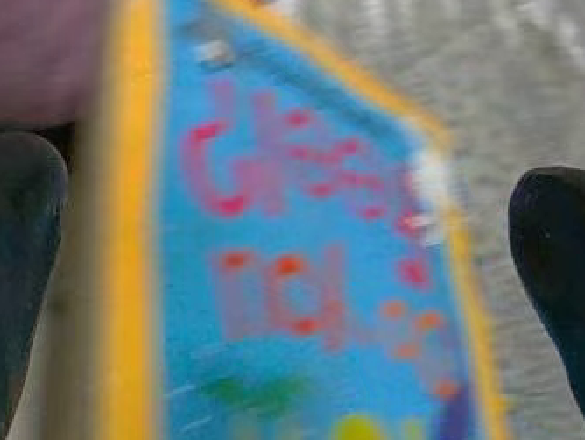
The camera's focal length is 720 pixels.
Looking at the surface at column 465, row 51 and the book at pixel column 296, row 316, the camera sits closer to the book at pixel column 296, row 316.
The camera sees the surface at column 314, row 111 at a depth of 20.0 cm.
Along the camera's viewing axis, the surface at column 56, row 74 is 13.1 cm out.
Measured from the camera, the surface at column 163, row 307 is 13.3 cm away.
From the lens, the surface at column 100, row 53 is about 13.7 cm away.
The surface at column 535, row 85 sits 40.5 cm from the camera.
The estimated distance from the surface at column 465, row 51 to the book at pixel column 296, row 316 is 22.9 cm.
Going straight from the surface at column 314, row 111 to the surface at column 535, row 85 covers 24.7 cm.
